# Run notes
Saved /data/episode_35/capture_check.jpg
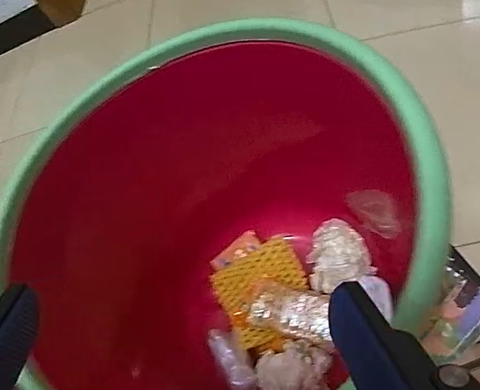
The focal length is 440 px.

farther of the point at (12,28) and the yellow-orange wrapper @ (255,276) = the point at (12,28)
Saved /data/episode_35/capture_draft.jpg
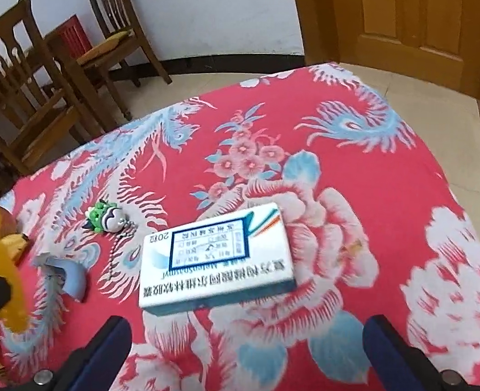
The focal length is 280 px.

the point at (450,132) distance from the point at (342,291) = 114.2 cm
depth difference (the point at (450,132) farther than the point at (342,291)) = 75.2 cm
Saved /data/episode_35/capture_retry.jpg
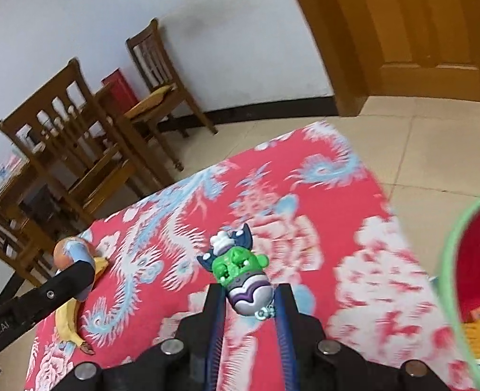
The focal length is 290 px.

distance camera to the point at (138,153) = 149.2 cm
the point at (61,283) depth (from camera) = 15.1 cm
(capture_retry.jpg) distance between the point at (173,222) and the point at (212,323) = 33.6 cm
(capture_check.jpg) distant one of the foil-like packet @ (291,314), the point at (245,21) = the foil-like packet @ (291,314)
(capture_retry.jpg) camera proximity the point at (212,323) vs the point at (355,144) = the point at (212,323)
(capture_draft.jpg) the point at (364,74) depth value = 124.8 cm
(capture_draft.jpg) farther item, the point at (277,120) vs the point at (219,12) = the point at (219,12)
